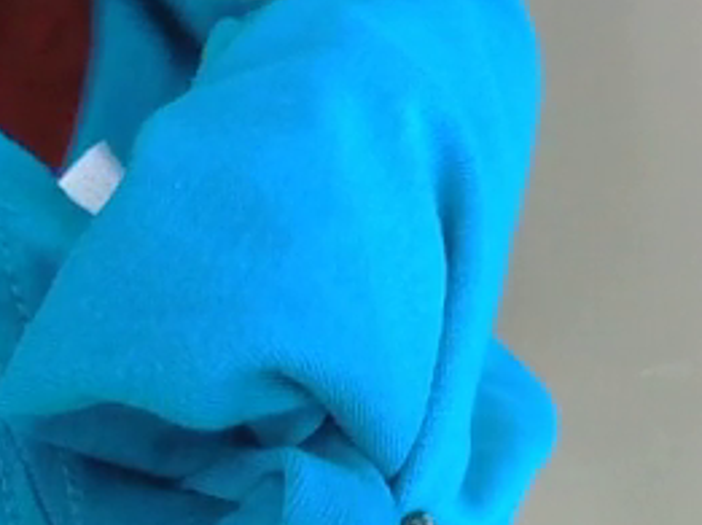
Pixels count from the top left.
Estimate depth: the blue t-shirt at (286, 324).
111mm.

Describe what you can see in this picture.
A bright blue fabric garment with a small white tag is bunched up in folds against a plain greyish-beige surface, with a dark reddish-brown patch in the top left corner.

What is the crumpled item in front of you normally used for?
Wearing as clothing

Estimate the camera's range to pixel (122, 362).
I'd say 106mm.

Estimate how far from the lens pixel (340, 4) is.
Roughly 148mm from the viewpoint.

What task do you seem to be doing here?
I seem to be handling a garment, perhaps to fold or move it.

